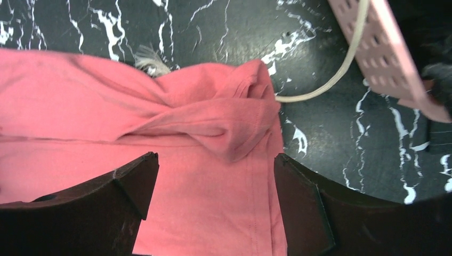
To bring the salmon cloth near <90, 114> to the pink perforated basket near <383, 58>, is the motion to the right or to the left in the image?
right
With the pink perforated basket near <383, 58> as the destination, does the salmon cloth near <90, 114> travel closer to the camera or farther from the camera?
closer
For reaching the salmon cloth near <90, 114>, does the pink perforated basket near <383, 58> go up or down in the picture?
down
